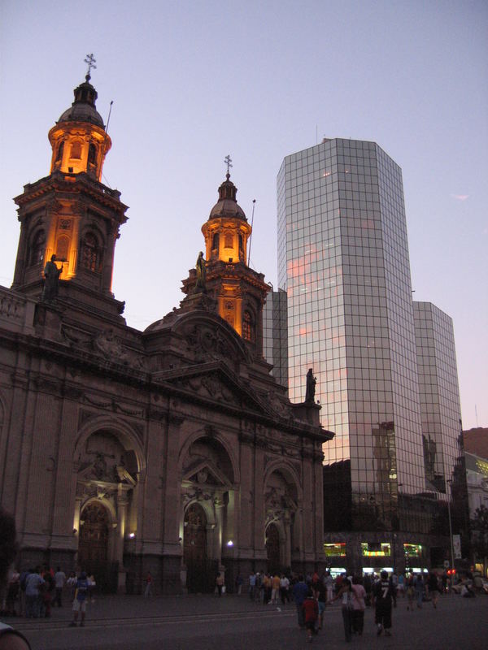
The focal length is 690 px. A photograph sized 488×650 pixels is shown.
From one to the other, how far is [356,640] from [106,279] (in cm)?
3656

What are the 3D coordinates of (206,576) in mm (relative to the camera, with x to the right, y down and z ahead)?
(-2586, 17213, 47500)

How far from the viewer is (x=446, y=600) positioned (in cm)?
4519

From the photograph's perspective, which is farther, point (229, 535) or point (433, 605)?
point (229, 535)

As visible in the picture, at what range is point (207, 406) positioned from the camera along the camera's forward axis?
1944 inches

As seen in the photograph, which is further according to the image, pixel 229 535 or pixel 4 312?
pixel 229 535

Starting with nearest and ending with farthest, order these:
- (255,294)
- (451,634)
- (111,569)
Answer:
(451,634) < (111,569) < (255,294)

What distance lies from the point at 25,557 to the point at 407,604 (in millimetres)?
21514

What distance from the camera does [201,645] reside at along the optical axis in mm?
17203

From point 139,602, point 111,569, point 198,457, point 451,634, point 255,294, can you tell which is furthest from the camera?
point 255,294

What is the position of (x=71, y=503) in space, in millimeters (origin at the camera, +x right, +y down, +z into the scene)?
(-9525, 9838, 38281)

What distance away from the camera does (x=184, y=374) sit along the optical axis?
47.1 meters

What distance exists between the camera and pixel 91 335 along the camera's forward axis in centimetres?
4338

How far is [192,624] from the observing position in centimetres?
2405

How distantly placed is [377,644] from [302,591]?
583 centimetres

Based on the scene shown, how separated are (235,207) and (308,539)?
106 feet

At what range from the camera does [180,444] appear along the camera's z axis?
152 ft

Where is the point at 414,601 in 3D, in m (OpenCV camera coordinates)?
(10.99, 17.87, 44.81)

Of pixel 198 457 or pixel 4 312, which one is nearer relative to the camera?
pixel 4 312

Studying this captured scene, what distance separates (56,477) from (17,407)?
4.40 metres

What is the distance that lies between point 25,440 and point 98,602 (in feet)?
29.9

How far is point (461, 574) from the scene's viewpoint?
2478 inches

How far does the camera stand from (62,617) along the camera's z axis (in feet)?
85.5
